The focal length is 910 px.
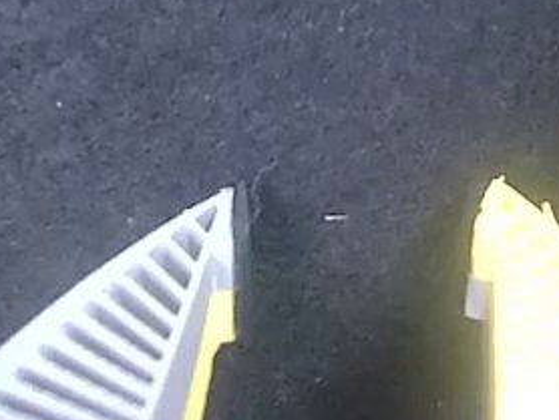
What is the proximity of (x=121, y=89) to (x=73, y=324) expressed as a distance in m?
0.034

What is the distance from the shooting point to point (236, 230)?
116mm

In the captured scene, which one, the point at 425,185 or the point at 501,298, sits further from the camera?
the point at 425,185

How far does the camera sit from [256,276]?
0.416 feet

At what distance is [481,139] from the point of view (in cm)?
12.5

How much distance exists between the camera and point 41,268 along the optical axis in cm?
12.4

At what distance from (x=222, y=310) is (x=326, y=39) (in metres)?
0.038

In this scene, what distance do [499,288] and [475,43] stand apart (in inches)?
1.44

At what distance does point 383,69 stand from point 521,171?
2.5 centimetres

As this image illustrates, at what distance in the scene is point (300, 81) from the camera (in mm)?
121

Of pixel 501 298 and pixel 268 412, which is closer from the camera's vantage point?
pixel 501 298

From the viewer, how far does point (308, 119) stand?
4.80 inches

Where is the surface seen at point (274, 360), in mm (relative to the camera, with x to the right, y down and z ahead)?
(-1, 20, 130)

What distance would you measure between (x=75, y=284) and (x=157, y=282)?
2.5 centimetres

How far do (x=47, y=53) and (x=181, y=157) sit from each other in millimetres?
22

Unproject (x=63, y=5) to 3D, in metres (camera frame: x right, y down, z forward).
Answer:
(-0.027, -0.026, 0.115)

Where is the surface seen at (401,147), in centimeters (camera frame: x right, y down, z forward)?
(1.7, -0.8, 12.4)

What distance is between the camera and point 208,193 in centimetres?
12.3

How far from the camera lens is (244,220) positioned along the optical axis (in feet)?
0.397

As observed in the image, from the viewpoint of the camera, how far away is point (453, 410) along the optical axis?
0.440ft
